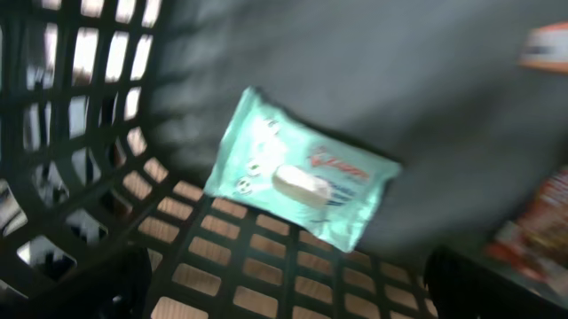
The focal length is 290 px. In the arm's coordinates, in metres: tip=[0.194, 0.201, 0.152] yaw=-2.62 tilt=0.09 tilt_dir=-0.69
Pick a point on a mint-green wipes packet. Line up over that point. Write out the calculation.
Mint-green wipes packet: at (302, 178)
Going straight down, the gripper lands at: (290, 145)
Gap right in the picture ≈ 0.009 m
Gap up in the picture ≈ -0.022 m
Picture right, in the arm's axes = (cos(yaw), sin(yaw)) = (cos(-2.62), sin(-2.62)) = (-0.867, -0.498)
Picture up, in the arm's axes = (-sin(yaw), cos(yaw)) = (0.498, -0.867)
Move = gap right × picture right + gap up × picture up = 0.009 × (-0.867, -0.498) + (-0.022) × (0.498, -0.867) = (-0.019, 0.015) m
New position = tip + move = (0.194, 0.201) + (-0.019, 0.015) = (0.175, 0.216) m
Length of the move = √((-0.019)² + 0.015²) = 0.024 m
Lined up to begin with (within 0.02 m)? 0.024 ≥ 0.02, so no
